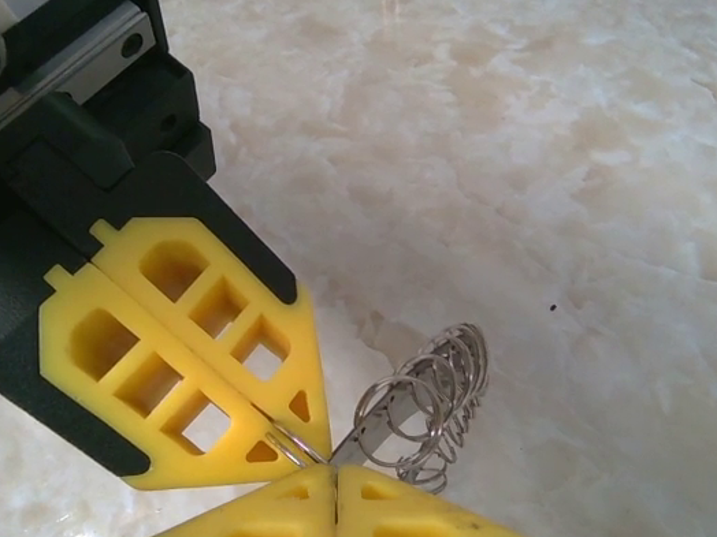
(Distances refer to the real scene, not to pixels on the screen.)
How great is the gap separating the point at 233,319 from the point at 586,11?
0.488 meters

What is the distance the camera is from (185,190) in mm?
103

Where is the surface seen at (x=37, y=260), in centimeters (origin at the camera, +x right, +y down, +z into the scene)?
(-5.7, -0.1, 9.2)

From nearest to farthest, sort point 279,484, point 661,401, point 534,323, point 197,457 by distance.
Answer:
point 279,484, point 197,457, point 661,401, point 534,323

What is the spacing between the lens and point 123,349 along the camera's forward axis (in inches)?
4.05

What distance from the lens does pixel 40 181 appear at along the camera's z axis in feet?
0.305

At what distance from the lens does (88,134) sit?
9.7 centimetres

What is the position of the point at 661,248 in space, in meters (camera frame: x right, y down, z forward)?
(0.183, -0.012, 0.331)

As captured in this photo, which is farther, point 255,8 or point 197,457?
point 255,8

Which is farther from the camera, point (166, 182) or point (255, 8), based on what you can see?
point (255, 8)

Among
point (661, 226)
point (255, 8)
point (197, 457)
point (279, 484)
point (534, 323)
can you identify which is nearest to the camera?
point (279, 484)

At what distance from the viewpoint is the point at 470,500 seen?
257 millimetres

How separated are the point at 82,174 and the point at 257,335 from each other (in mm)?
45

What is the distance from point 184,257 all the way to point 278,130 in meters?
0.344

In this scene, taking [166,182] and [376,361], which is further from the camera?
[376,361]

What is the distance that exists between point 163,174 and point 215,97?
0.395 meters

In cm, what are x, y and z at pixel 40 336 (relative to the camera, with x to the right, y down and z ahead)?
(-5.5, 1.2, 9.0)

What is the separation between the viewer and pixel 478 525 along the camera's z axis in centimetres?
6.9

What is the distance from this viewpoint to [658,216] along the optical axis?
0.345 metres

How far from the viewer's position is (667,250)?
0.330m

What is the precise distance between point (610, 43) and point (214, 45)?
0.349 metres

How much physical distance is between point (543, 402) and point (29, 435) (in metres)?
0.288

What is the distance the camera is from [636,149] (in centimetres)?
38.0
